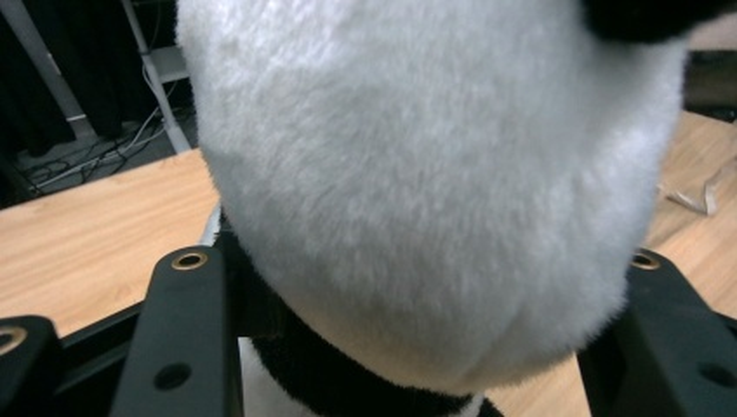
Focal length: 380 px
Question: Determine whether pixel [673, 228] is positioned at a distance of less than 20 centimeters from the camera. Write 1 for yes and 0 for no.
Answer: 0

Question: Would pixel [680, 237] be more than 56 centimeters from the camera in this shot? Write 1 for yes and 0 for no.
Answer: 0

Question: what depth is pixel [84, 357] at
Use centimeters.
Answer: The depth is 7.0 centimeters.

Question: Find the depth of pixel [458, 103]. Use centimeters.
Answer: It's 4.5 centimeters away.

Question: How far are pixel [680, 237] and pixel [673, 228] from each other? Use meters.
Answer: Straight line: 0.012 meters.

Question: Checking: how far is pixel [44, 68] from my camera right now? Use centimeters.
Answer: I'd say 157.8 centimeters.

